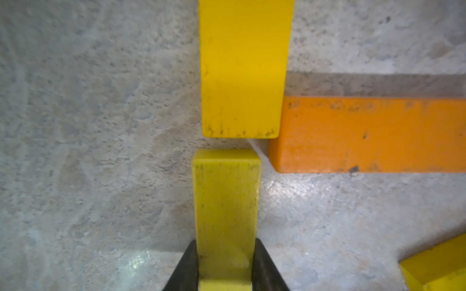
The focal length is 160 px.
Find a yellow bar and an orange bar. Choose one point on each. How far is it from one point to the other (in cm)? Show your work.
Yellow bar: pixel (225, 201), depth ≈ 7.0 cm
Orange bar: pixel (365, 136), depth ≈ 6.2 cm
Gap in the image plane ≈ 5.9 cm
Depth gap = 7.0 - 6.2 = 0.8 cm
Straight-line distance = √(gap in the image plane² + depth gap²) = √(5.9² + 0.8²) = 6.0 cm
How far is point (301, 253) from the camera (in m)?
0.096
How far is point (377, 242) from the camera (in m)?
0.094
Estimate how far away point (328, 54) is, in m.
0.064
